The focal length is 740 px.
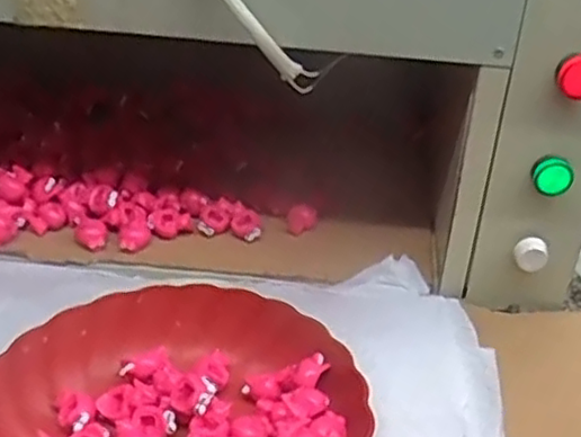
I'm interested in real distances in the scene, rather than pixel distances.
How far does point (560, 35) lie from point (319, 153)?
13.75 inches

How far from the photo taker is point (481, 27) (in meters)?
0.488

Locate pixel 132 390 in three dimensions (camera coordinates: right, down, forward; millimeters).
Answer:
(-106, 117, 503)

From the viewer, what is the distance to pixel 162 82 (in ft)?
2.646

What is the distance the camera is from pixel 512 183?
1.814ft

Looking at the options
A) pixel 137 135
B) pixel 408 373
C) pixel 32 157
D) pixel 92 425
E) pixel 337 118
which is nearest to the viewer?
pixel 92 425

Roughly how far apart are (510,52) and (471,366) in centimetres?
22.6

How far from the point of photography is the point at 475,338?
561mm

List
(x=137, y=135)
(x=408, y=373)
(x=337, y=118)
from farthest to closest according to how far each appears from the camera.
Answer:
(x=137, y=135) > (x=337, y=118) > (x=408, y=373)

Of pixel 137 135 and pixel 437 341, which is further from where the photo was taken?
pixel 137 135

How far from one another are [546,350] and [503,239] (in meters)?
0.095

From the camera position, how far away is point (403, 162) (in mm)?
774

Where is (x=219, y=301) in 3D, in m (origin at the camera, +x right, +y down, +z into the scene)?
(-0.052, 0.062, 0.553)

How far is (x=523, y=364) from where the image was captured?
54.3 centimetres

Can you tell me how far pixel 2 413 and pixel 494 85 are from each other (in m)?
0.391

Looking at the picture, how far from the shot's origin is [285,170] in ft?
2.734

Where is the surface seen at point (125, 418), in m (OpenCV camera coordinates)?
(-0.107, 0.131, 0.486)

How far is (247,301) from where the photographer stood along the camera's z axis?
0.549 meters

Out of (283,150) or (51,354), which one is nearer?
(51,354)

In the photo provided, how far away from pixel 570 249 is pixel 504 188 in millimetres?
85

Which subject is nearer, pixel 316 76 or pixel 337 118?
pixel 316 76

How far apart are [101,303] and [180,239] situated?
0.138 metres

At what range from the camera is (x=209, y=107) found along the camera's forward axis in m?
0.809
